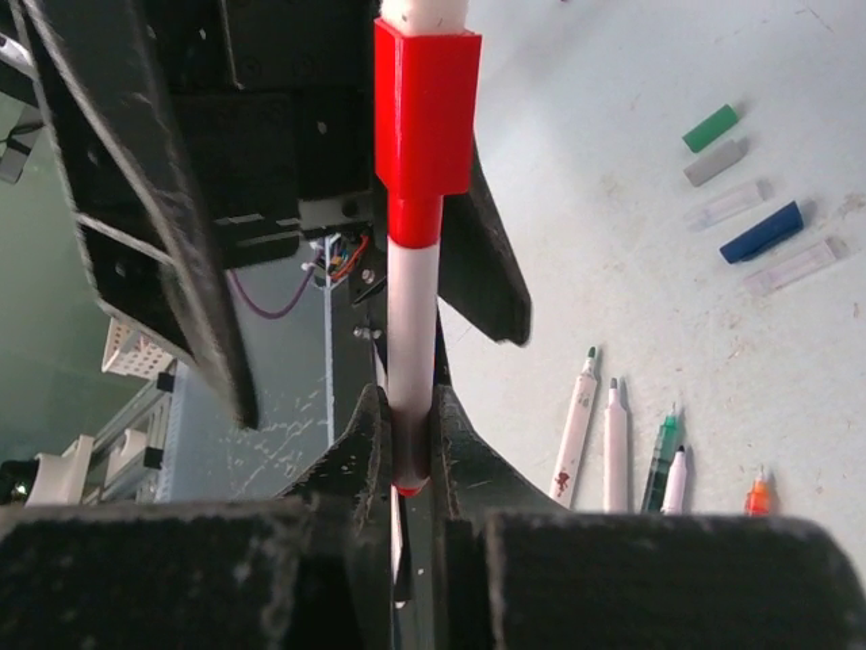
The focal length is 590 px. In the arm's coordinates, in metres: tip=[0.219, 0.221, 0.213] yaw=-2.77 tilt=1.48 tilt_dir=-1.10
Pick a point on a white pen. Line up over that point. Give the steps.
White pen: at (675, 480)
Where the gripper would land: (413, 395)
Error right in the image ≈ -0.017 m, ignoring height (the point only appears right of the landing spot because of the viewpoint)
Error up in the image ≈ 0.024 m, ignoring height (the point only appears below the landing spot because of the viewpoint)
Image right, in the arm's axes = (cos(yaw), sin(yaw)) = (cos(-2.77), sin(-2.77)) = (-0.932, -0.363)
Image up, in the arm's axes = (-sin(yaw), cos(yaw)) = (0.363, -0.932)
Move = error right × image right + error up × image up = -0.017 × (-0.932, -0.363) + 0.024 × (0.363, -0.932) = (0.025, -0.016) m
Target = tip + move = (0.219, 0.221) + (0.025, -0.016) = (0.244, 0.205) m
Length of the move = √(0.025² + (-0.016)²) = 0.030 m
Lined up before moving (within 0.02 m)? 0.030 ≥ 0.02, so no
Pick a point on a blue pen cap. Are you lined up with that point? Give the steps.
Blue pen cap: at (784, 224)
Where the gripper would land: (413, 395)
Error right in the image ≈ 0.070 m
Error up in the image ≈ 0.137 m
Image right, in the arm's axes = (cos(yaw), sin(yaw)) = (cos(-2.77), sin(-2.77)) = (-0.932, -0.363)
Image up, in the arm's axes = (-sin(yaw), cos(yaw)) = (0.363, -0.932)
Move = error right × image right + error up × image up = 0.070 × (-0.932, -0.363) + 0.137 × (0.363, -0.932) = (-0.016, -0.153) m
Target = tip + move = (0.219, 0.221) + (-0.016, -0.153) = (0.203, 0.068) m
Length of the move = √((-0.016)² + (-0.153)²) = 0.154 m
Lined up (within 0.02 m)? 0.154 ≥ 0.02, so no
